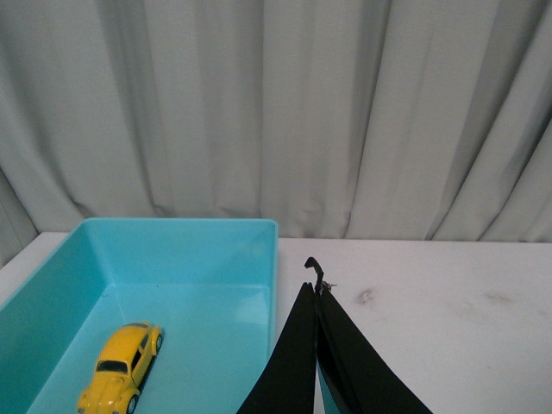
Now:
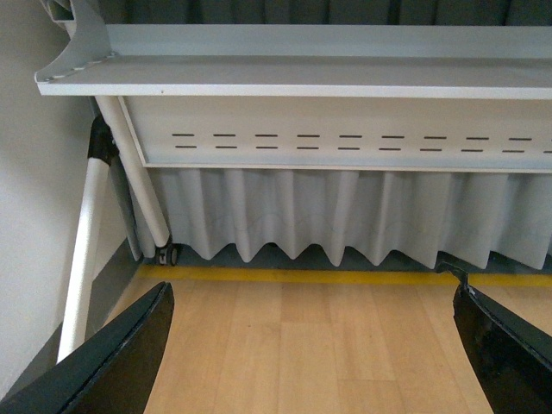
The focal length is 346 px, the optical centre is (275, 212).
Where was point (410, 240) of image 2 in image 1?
hidden
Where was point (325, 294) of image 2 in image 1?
hidden
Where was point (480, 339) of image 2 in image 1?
on the gripper
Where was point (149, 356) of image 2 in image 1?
on the gripper
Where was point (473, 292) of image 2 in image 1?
on the gripper
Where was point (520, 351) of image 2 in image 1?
on the gripper
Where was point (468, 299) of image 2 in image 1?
on the gripper
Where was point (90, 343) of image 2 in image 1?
on the gripper
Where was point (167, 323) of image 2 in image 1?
on the gripper
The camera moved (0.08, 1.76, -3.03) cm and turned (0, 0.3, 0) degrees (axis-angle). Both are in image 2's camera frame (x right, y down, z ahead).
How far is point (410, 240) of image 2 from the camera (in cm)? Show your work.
In image 1: hidden, so can't triangulate
Estimated depth ≈ 90.3 cm
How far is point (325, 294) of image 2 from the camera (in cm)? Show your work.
In image 1: hidden, so can't triangulate
Estimated depth ≈ 87.2 cm
